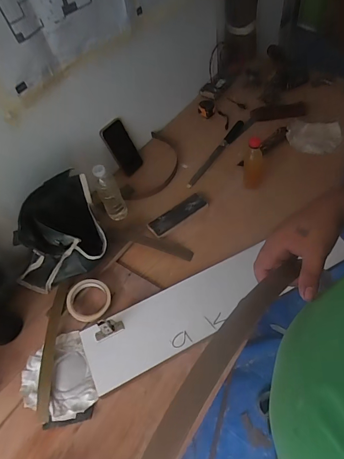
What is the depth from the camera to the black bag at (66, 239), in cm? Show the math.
Opposite edges: (61, 172), (61, 283)
Physical span across the view: about 26.7 cm
Span in pixels = 283 - 172 = 111 px
Focal length: about 330 px
Distance from the camera = focal length * physical span / span in pixels = 330 * 26.7 / 111 = 79.4 cm
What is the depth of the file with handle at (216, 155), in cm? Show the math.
Opposite edges: (243, 121), (188, 188)
Physical span across the view: about 28.0 cm
Span in pixels = sqrt((243 - 188)^2 + (188 - 121)^2) = 87 px
Distance from the camera = focal length * physical span / span in pixels = 330 * 28.0 / 87 = 106.2 cm
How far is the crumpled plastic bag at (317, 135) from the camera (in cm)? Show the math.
Opposite edges: (286, 136), (342, 139)
Physical span across the view: about 18.6 cm
Span in pixels = sqrt((342 - 286)^2 + (139 - 136)^2) = 56 px
Distance from the camera = focal length * physical span / span in pixels = 330 * 18.6 / 56 = 109.6 cm
